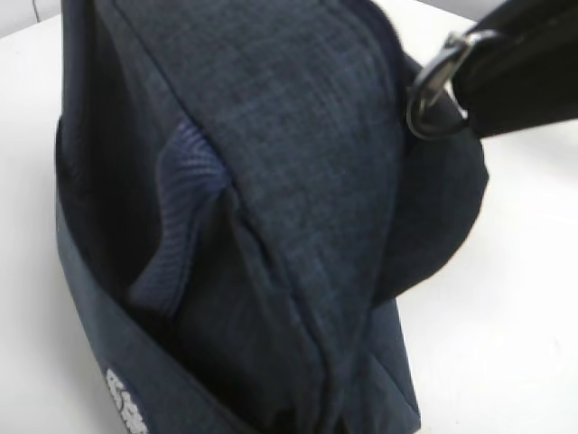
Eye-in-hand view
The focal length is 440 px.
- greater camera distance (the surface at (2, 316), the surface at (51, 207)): the surface at (51, 207)
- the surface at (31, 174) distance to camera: 34 cm
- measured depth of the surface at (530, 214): 37 cm
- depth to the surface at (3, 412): 23 cm
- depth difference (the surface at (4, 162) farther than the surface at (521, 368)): 5 cm
